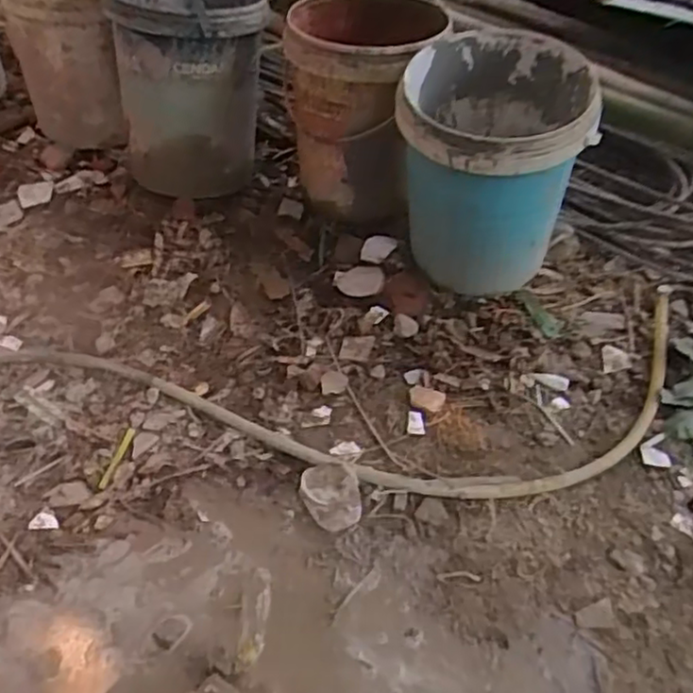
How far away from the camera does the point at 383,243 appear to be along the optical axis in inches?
55.68

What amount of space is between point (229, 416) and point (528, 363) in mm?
512

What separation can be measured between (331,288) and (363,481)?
439 mm

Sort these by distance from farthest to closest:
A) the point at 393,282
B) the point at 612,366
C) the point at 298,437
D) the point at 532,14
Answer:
the point at 532,14 > the point at 393,282 > the point at 612,366 > the point at 298,437

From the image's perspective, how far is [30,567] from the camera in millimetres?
925

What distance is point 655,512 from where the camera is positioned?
1.023 meters

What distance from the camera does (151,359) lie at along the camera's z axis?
117.9 cm

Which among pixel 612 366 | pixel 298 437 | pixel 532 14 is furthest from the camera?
pixel 532 14

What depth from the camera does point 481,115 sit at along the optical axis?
52.49 inches

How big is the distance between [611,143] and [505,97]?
402 millimetres

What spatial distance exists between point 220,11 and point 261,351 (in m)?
0.648

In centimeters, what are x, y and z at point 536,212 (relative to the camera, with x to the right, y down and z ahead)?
(31.6, -22.2, 116.9)

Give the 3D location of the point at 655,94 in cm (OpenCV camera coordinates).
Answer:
(70.5, -57.4, 160.5)

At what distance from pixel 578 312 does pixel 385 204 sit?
433 mm

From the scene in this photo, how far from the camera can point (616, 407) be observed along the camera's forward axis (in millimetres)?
1156

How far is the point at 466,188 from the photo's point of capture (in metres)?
1.285

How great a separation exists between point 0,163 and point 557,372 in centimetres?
125.8

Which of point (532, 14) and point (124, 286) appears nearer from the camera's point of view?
point (124, 286)

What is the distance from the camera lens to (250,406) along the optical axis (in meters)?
1.109

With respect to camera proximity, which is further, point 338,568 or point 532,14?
point 532,14

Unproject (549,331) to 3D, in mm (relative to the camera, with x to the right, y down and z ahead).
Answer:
(363, -26, 1260)

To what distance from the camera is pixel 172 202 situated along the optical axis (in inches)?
57.38
